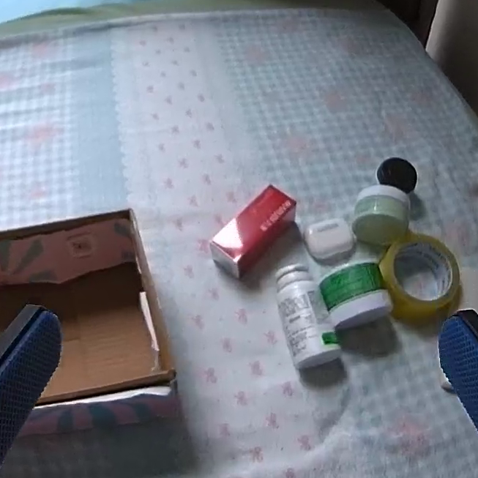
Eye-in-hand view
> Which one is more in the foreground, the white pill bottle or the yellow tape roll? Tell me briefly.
The white pill bottle.
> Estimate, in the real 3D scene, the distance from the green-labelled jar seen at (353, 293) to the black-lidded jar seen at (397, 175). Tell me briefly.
About 20.5 centimetres, straight-line.
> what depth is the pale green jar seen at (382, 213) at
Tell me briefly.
Somewhere near 53.4 centimetres.
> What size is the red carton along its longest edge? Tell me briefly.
Probably 12.2 centimetres.
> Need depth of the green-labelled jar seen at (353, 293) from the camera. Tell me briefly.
46.2 centimetres, roughly.
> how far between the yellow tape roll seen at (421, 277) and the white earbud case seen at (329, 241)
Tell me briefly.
Just about 13.2 centimetres.
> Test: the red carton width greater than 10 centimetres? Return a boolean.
False
